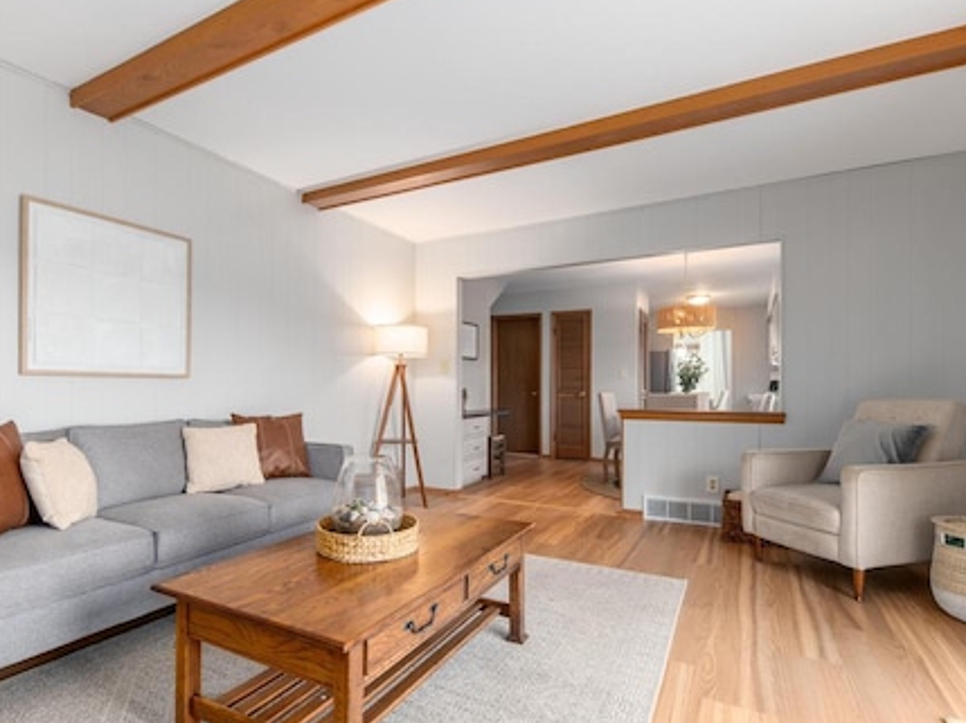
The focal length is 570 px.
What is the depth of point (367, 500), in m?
1.88
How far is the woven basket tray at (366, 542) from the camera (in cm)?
177.6
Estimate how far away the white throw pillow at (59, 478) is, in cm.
223.6
